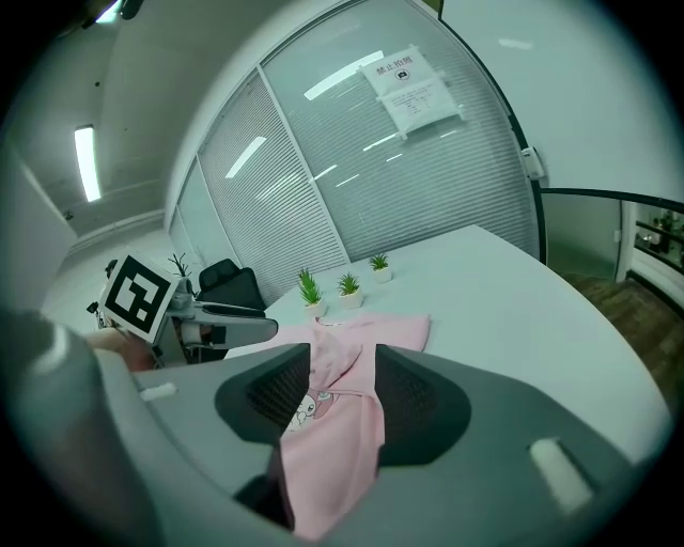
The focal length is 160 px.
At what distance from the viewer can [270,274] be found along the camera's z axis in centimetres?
134.2

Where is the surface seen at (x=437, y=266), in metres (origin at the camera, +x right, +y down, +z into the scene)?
(0.276, -0.004, 0.424)

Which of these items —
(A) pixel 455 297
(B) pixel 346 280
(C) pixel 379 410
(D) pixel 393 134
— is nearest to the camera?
(C) pixel 379 410

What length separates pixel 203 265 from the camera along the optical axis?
1.930 metres

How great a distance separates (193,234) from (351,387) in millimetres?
2636

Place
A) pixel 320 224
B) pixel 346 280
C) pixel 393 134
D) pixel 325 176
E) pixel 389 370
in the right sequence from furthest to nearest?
pixel 320 224, pixel 325 176, pixel 393 134, pixel 346 280, pixel 389 370

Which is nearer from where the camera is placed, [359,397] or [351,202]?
[359,397]

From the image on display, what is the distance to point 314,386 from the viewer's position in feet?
0.705

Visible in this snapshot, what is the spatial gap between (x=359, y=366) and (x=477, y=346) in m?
0.169

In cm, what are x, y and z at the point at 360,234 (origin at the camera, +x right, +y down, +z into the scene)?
(11.0, -19.1, 90.6)

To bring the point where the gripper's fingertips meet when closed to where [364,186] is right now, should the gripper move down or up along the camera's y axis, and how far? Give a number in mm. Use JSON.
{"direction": "up", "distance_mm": 482}

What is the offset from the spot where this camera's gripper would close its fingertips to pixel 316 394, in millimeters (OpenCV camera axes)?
(-30, 141, 103)

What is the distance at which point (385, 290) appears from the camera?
44.4 centimetres

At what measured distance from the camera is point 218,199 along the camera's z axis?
126.7 cm

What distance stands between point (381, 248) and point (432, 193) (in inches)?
15.34

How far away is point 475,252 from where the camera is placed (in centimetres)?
38.3

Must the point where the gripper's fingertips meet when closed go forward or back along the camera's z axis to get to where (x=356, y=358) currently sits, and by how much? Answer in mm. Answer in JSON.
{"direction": "forward", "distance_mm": 135}

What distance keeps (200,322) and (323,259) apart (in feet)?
3.108

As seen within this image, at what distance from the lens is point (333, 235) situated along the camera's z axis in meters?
0.959

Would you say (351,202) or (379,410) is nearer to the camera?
(379,410)

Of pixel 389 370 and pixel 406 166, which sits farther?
pixel 406 166

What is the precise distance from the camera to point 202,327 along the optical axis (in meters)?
0.122

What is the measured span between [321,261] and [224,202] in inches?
43.45

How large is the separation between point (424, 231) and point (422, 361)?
83.2cm

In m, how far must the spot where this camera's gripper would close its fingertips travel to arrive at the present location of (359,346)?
0.191

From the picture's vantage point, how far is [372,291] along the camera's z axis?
47.3 centimetres

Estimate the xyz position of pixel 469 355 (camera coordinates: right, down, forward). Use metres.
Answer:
(0.167, 0.113, 0.162)
